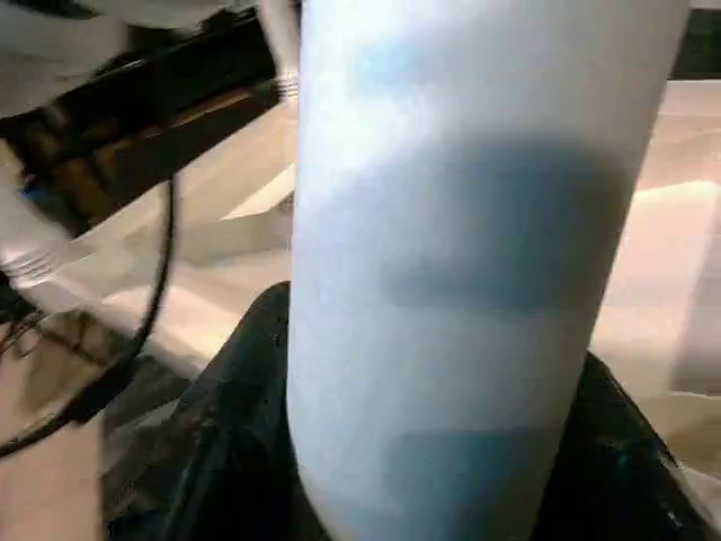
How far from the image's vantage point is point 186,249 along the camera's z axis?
36.6cm

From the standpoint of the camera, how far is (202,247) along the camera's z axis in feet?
1.21

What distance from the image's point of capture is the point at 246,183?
0.43m

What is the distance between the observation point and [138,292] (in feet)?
1.05

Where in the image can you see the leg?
(451, 283)

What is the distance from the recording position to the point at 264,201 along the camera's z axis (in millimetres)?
426
